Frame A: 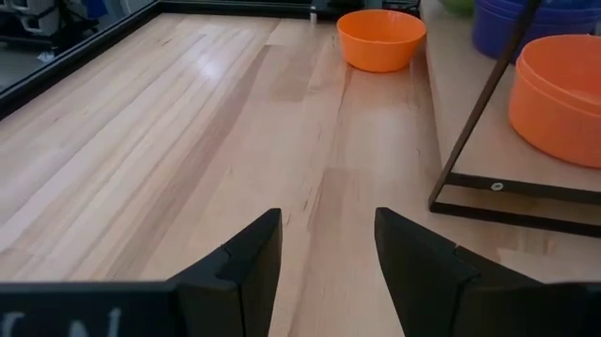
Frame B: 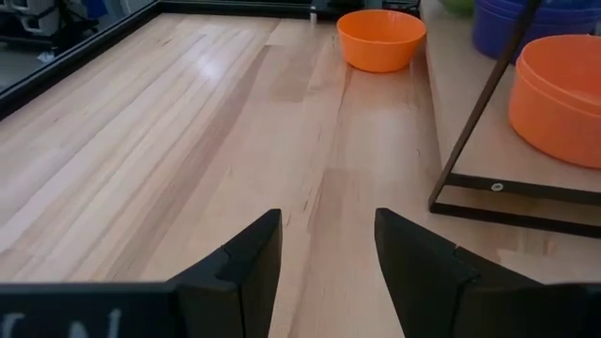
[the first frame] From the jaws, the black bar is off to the right as seen in the photo.
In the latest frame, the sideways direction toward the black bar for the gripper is right.
